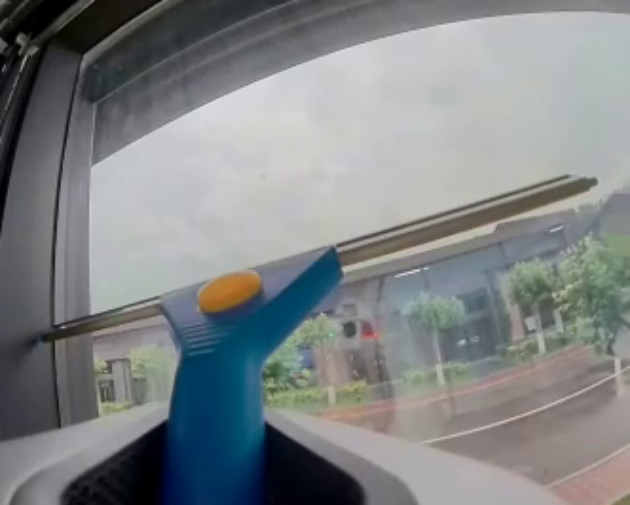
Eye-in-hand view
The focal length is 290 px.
[request] Identify whichever of the spot at [37, 37] and the spot at [12, 232] lies farther from the camera. Answer in a sentence.
[reply] Of the spot at [37, 37] and the spot at [12, 232], the one with the larger depth is the spot at [37, 37].
[request] How far is the spot at [2, 128] to the spot at [12, 232]? Measure in centimeters. Round it. Answer in a sentence.
[reply] The segment joining the spot at [2, 128] and the spot at [12, 232] has a length of 10 centimetres.
[request] Estimate depth: the spot at [427, 56]. Measure in centimeters. Round it. Answer in a sentence.
[reply] In camera coordinates, the spot at [427, 56] has a depth of 20 centimetres.
[request] what is distance of the spot at [23, 338] to the camera
Measure in centimeters. Round it. Answer in a sentence.
[reply] Looking through the camera, the spot at [23, 338] is about 12 centimetres away.
[request] Give me the depth of the spot at [86, 114]. Measure in centimeters. Round it. Answer in a sentence.
[reply] Looking through the camera, the spot at [86, 114] is about 24 centimetres away.
